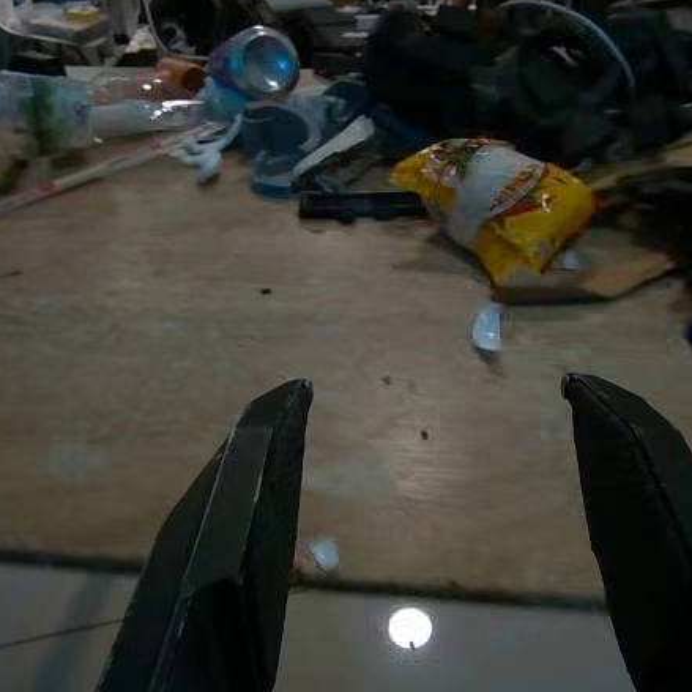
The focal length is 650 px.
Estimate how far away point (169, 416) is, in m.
0.243
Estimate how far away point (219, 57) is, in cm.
59.1
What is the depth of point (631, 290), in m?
0.325
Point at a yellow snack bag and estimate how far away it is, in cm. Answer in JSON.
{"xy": [509, 207], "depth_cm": 34.6}
